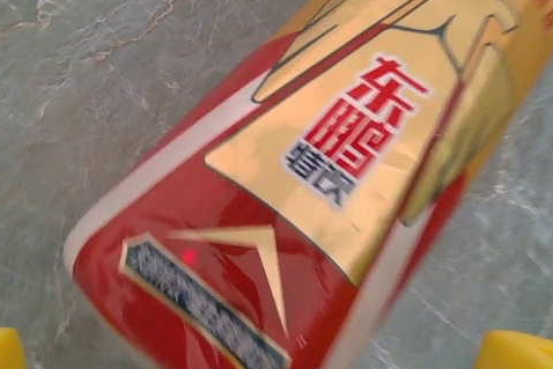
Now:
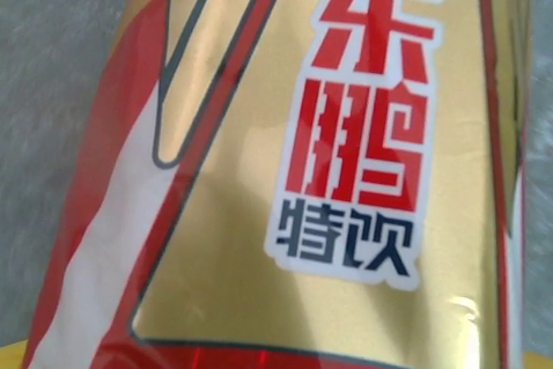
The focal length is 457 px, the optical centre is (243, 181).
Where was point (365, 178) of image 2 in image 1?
moved
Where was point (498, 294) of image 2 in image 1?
moved
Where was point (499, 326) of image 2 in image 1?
moved
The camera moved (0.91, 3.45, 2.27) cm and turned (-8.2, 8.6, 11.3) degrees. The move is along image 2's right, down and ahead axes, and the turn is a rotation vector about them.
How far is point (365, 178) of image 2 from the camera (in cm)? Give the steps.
Match in image 1: it moved, so can't triangulate
Depth by eye ~ 5.6 cm
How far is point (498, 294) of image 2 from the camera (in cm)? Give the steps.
Match in image 1: it moved, so can't triangulate
Depth by eye ~ 5.5 cm
